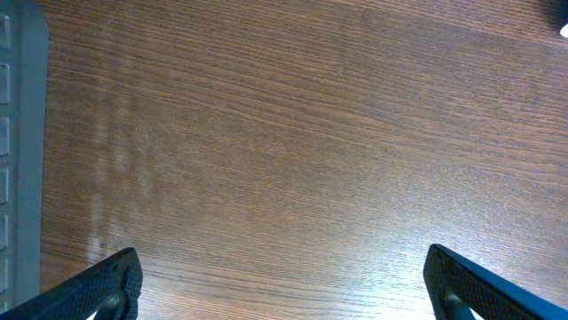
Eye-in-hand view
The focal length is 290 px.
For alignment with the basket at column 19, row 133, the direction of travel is left.
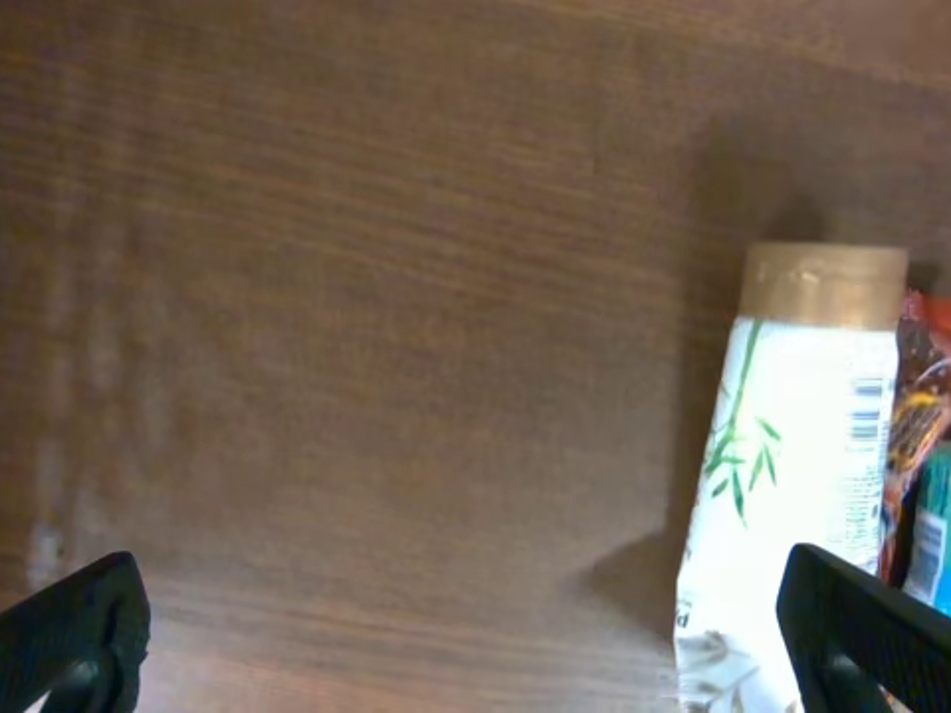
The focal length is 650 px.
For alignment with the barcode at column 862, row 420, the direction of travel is right.
